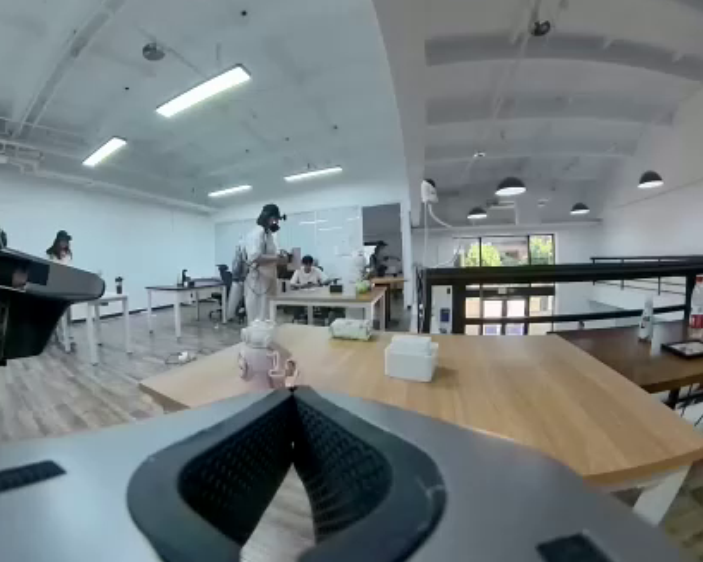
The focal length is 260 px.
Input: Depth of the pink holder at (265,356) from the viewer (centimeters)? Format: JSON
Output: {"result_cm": 50.7}
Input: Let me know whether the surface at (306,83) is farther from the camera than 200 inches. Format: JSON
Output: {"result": false}
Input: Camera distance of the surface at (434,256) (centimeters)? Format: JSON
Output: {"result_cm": 620.2}
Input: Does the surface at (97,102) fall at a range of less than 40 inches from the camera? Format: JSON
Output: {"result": false}
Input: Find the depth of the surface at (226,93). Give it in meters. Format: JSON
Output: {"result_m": 2.988}
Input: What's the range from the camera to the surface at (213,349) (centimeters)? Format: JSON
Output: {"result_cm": 292.3}
